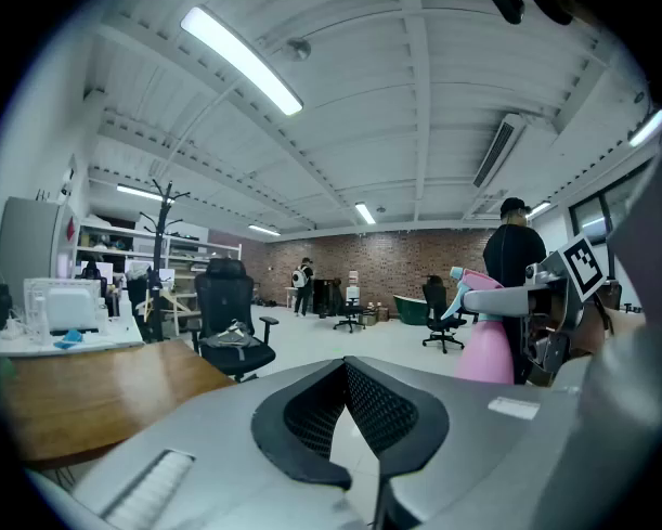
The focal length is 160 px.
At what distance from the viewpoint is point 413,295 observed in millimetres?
3756

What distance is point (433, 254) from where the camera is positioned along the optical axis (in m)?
3.674

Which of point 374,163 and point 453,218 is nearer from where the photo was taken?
point 374,163

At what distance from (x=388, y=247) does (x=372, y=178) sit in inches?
78.64

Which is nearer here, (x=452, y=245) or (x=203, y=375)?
(x=203, y=375)

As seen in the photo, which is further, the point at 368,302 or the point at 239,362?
the point at 368,302

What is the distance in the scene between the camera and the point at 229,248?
12.304 feet

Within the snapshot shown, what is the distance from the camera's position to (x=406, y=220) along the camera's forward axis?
403.8 cm

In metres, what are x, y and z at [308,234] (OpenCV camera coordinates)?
(-0.677, -0.906, 4.818)

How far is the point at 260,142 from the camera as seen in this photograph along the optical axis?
1768mm

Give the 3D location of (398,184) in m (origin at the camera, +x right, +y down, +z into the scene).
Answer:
(1.191, -1.444, 2.652)

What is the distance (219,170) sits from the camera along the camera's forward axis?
223.0 cm

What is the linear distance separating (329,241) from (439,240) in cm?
293.0

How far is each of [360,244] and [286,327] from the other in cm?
277.8

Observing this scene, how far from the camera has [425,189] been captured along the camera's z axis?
269.2 cm

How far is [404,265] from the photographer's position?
3.909 metres

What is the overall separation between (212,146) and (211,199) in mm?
1833

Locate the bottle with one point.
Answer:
[483,345]
